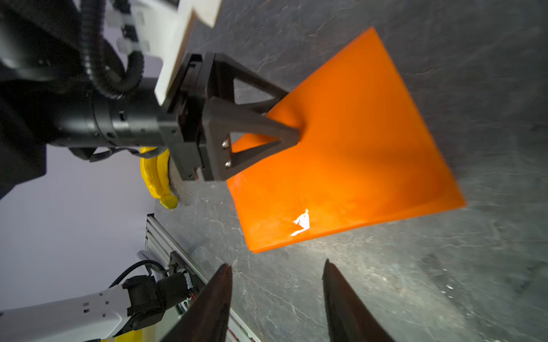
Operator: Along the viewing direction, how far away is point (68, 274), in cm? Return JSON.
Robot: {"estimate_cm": 54.5}
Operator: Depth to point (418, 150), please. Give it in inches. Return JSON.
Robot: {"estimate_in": 4.9}
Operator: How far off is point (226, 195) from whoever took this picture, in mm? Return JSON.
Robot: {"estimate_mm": 383}
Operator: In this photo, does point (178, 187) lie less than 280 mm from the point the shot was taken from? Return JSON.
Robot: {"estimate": false}
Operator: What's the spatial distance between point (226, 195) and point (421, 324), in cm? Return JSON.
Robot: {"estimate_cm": 32.4}
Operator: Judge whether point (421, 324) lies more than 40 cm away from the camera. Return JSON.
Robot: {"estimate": false}
